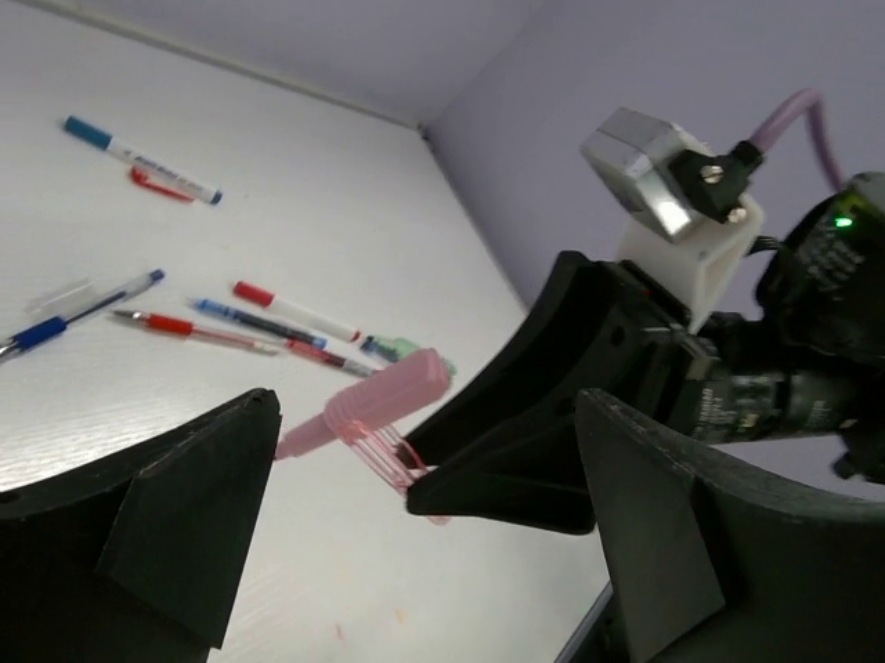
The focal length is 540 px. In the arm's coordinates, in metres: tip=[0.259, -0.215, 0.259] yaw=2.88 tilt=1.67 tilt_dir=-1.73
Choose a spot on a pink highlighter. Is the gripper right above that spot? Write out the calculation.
Pink highlighter: pixel (357, 415)
Spot straight below the gripper: (112, 632)
Error right in the picture ~ 0.008 m
Error up in the picture ~ 0.028 m
Picture right, in the arm's axes = (cos(yaw), sin(yaw)) = (cos(2.88), sin(2.88)) = (-0.966, 0.259)
Picture up, in the arm's axes = (-sin(yaw), cos(yaw)) = (-0.259, -0.966)
Move = error right * picture right + error up * picture up = 0.008 * (-0.966, 0.259) + 0.028 * (-0.259, -0.966) = (-0.015, -0.025) m
Target = tip + move = (0.259, -0.215) + (-0.015, -0.025) = (0.244, -0.240) m
Distance to move = sqrt((-0.015)**2 + (-0.025)**2) = 0.029 m
Lined up (within 0.02 m)? 0.029 >= 0.02, so no
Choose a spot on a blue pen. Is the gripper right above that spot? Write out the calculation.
Blue pen: pixel (50, 328)
Spot straight below the gripper: (112, 632)
Error right in the picture ~ -0.105 m
Error up in the picture ~ 0.142 m
Picture right, in the arm's axes = (cos(yaw), sin(yaw)) = (cos(2.88), sin(2.88)) = (-0.966, 0.259)
Picture up, in the arm's axes = (-sin(yaw), cos(yaw)) = (-0.259, -0.966)
Move = error right * picture right + error up * picture up = -0.105 * (-0.966, 0.259) + 0.142 * (-0.259, -0.966) = (0.065, -0.164) m
Target = tip + move = (0.259, -0.215) + (0.065, -0.164) = (0.324, -0.379) m
Distance to move = sqrt(0.065**2 + (-0.164)**2) = 0.176 m
Lined up (within 0.02 m)? 0.176 >= 0.02, so no
